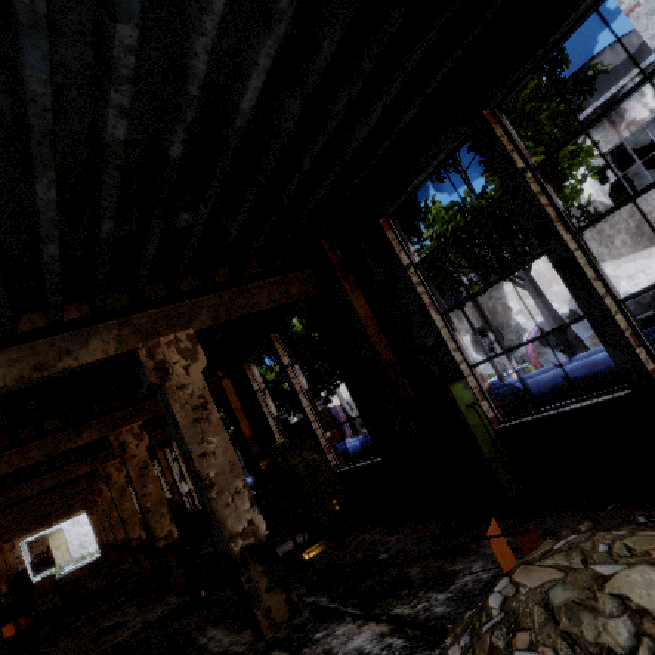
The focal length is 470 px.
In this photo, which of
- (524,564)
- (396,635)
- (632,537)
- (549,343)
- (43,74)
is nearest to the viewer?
(43,74)

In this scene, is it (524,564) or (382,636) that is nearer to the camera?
(524,564)

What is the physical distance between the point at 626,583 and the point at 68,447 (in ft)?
36.3

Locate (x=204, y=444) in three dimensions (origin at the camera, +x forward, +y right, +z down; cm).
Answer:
(596, -163, 152)

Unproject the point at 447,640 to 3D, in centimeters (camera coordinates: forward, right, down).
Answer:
(387, 93, 252)

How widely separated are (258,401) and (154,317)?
5.80 m

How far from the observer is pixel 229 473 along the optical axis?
19.6 feet

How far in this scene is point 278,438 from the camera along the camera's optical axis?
1149cm

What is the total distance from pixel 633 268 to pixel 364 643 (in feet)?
84.1

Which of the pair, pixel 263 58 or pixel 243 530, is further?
pixel 243 530

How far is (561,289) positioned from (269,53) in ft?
90.8

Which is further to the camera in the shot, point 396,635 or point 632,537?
point 396,635

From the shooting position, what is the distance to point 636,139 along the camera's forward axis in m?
25.9

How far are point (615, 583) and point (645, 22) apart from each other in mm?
2515

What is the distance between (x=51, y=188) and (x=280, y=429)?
8.84 metres

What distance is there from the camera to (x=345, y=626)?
4.93 metres

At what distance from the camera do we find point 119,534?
20177 mm

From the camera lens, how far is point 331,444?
9904mm

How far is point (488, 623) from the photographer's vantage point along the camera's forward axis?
2905 mm

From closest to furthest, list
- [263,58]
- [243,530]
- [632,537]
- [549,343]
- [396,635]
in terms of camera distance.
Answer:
[632,537]
[263,58]
[396,635]
[243,530]
[549,343]

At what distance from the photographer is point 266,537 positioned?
5882 millimetres

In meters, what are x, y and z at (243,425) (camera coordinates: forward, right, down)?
(12.51, -2.36, 2.65)

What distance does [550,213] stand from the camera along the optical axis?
16.4 ft
